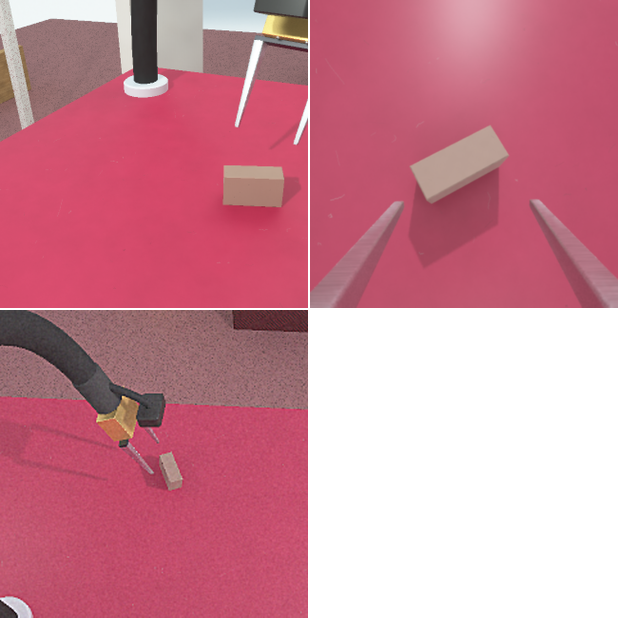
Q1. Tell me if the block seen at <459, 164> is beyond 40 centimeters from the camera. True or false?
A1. False.

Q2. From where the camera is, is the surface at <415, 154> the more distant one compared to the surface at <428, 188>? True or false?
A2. True.

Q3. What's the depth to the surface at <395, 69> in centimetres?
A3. 23.3 centimeters.

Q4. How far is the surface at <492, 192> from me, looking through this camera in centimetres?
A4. 20.5 centimeters.

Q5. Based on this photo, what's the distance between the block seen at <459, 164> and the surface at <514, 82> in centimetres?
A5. 11.5 centimeters.

